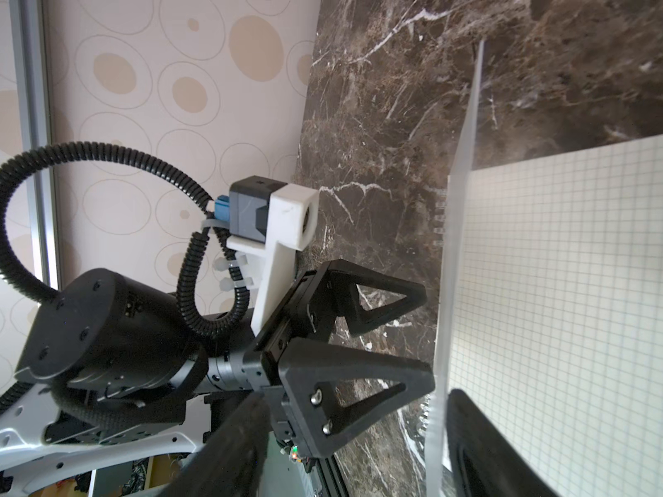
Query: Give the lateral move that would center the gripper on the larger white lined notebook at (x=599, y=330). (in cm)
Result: 12.2cm to the right, more or less.
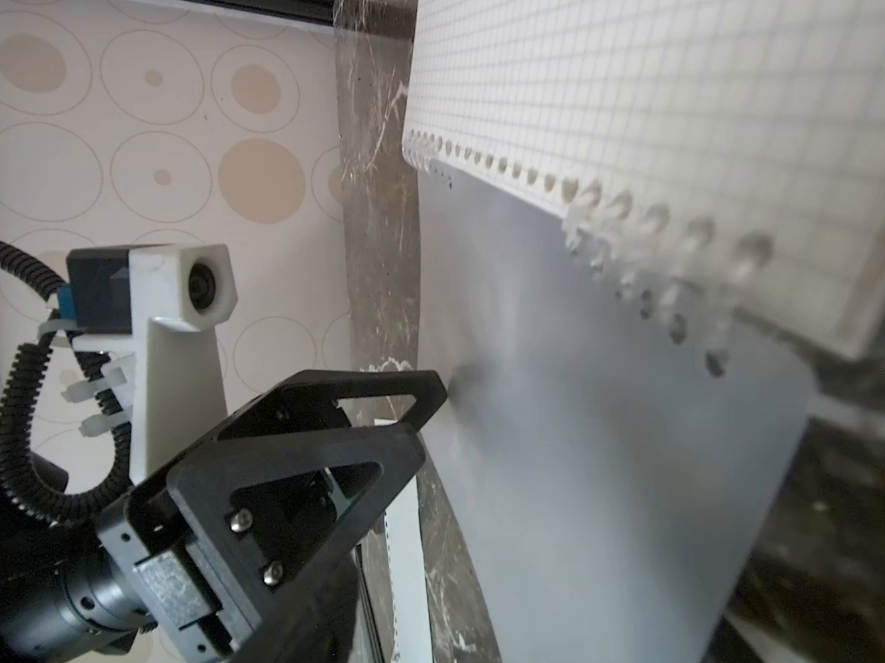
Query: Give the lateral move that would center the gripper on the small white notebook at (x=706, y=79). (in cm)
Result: 3.2cm to the right, more or less.
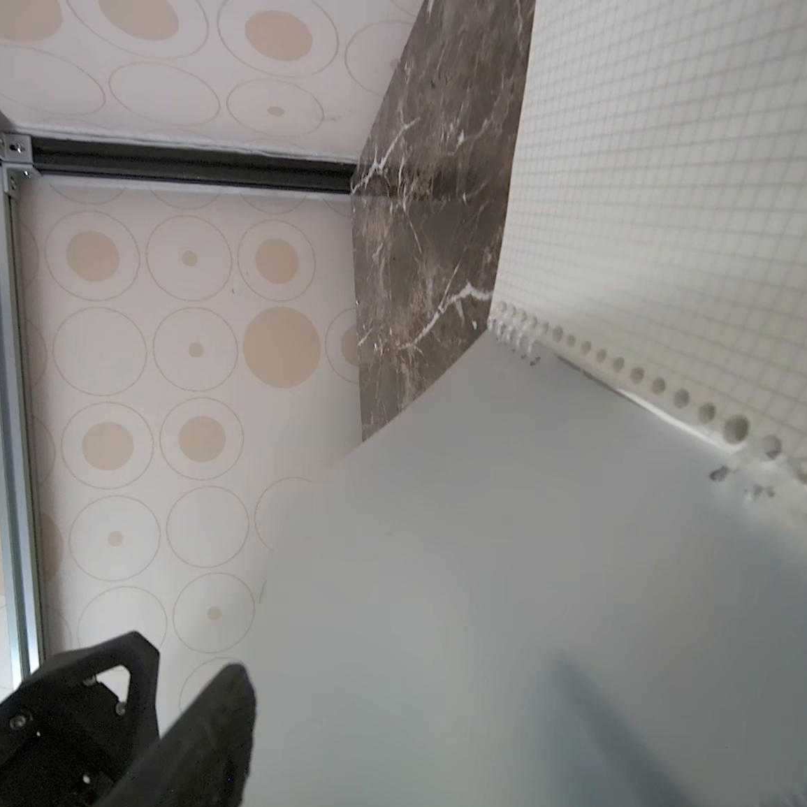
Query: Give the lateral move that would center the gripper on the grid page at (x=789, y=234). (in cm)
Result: 9.2cm to the right, more or less.
